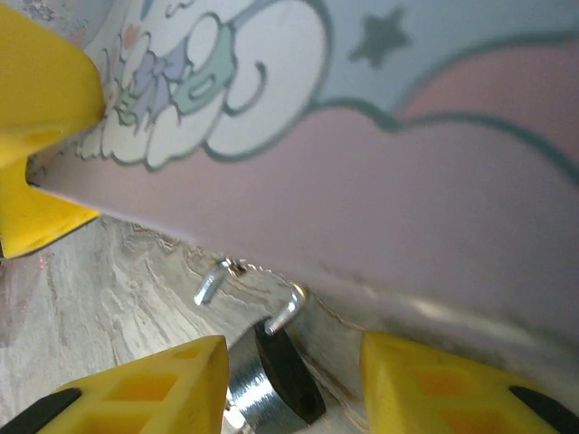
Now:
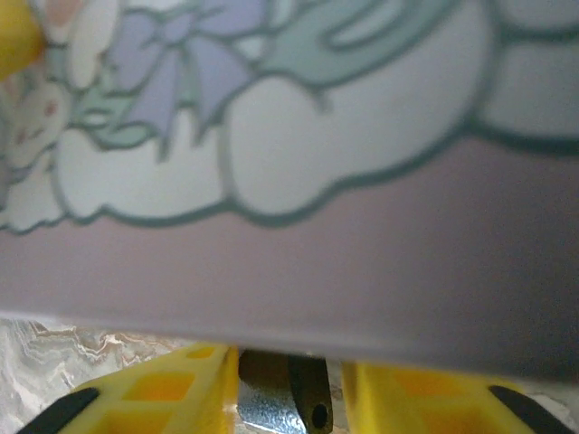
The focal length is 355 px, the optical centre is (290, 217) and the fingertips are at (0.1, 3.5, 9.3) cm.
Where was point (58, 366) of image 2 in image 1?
[143, 254]
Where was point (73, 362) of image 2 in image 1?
[154, 251]
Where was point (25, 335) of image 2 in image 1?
[126, 230]
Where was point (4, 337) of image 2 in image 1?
[112, 231]
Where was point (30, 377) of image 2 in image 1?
[124, 261]
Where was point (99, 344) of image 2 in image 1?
[174, 239]
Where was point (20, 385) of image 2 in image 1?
[117, 267]
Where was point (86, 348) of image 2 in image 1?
[164, 242]
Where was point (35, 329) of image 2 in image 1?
[133, 226]
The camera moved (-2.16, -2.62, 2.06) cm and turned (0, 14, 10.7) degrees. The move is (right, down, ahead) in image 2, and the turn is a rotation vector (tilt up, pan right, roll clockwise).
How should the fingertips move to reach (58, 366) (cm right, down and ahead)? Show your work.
Same point in image 1: (143, 254)
Lens distortion: small
Corrected for the turn = (143, 254) rotated by (0, -14, -10.7) degrees = (40, 299)
Disparity in y = 299 - 366 = -67 px
Pixels from centre = 299 - 217 = 82 px
Depth = (focal length × move down - pixels from centre × move ahead) / disparity = (355 × (-2.62) - 82 × 2.06) / (-67) = (-930.1 - 168.92) / (-67) = -1099.02 / (-67) = 16.4 cm
Right of the camera ≈ -10.9 cm
Down from the camera ≈ 7.0 cm
From the fingertips = (right, down, depth) - fingertips = (-10.9, 7.0, 16.4) - (0.1, 3.5, 9.3) = (-11.0, 3.5, 7.1) cm
Would the fingertips close on that exact spot? no
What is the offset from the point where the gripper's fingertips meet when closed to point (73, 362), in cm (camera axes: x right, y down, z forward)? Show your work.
Same point in image 1: (154, 251)
Lens distortion: small
Corrected for the turn = (154, 251) rotated by (0, -14, -10.7) degrees = (53, 292)
Disparity in y = 292 - 362 = -70 px
Pixels from centre = 292 - 217 = 75 px
Depth = (focal length × move down - pixels from centre × move ahead) / disparity = (355 × (-2.62) - 75 × 2.06) / (-70) = (-930.1 - 154.5) / (-70) = -1084.6 / (-70) = 15.5 cm
Right of the camera ≈ -9.7 cm
Down from the camera ≈ 6.4 cm
From the fingertips = (right, down, depth) - fingertips = (-9.7, 6.4, 15.5) - (0.1, 3.5, 9.3) = (-9.8, 2.9, 6.2) cm
Would the fingertips close on that exact spot? no
